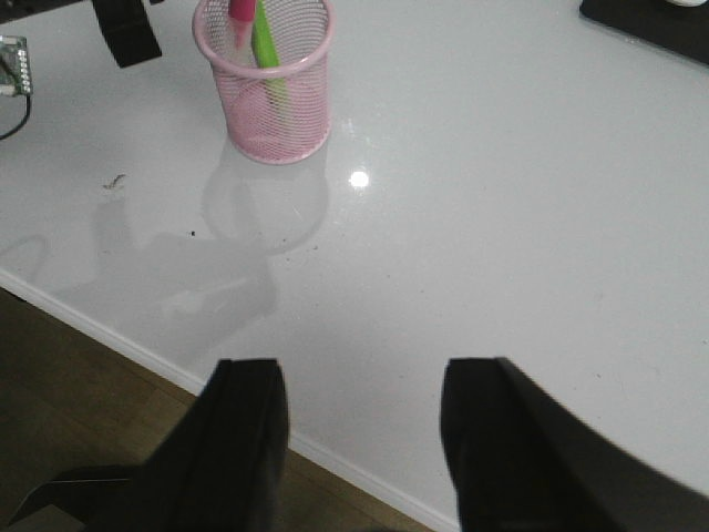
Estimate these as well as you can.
Q: Which one is closer up, the point at x=505, y=486 or the point at x=89, y=238?
A: The point at x=505, y=486.
Q: Figure out the depth difference between the point at x=697, y=34 and the closer point at x=201, y=419
(in millimeters)
A: 394 mm.
Q: The point at x=506, y=49 — depth (millimeters)?
A: 474 mm.
Q: How far off is the point at x=19, y=484 from whoever took this picture (millimeters)?
A: 1025 mm.
Q: The point at x=510, y=390 closer than 41 mm to the lens?
A: No.
